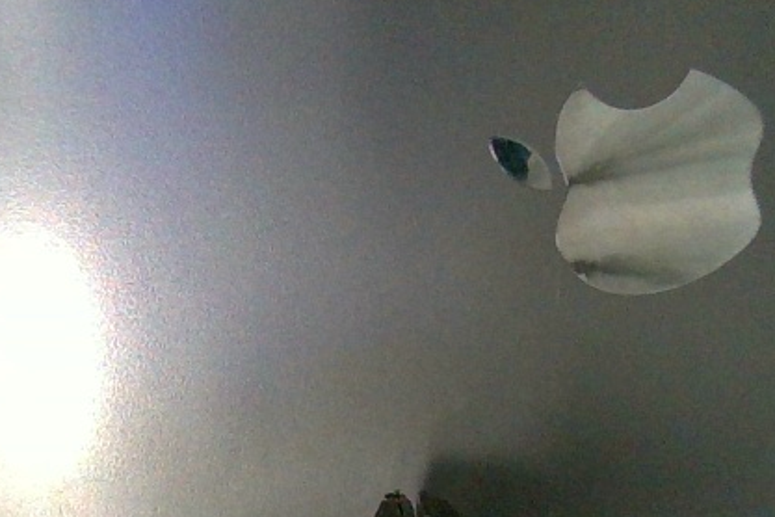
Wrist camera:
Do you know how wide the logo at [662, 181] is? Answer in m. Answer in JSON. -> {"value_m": 0.027}
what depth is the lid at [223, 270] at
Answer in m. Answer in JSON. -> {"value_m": 0.106}
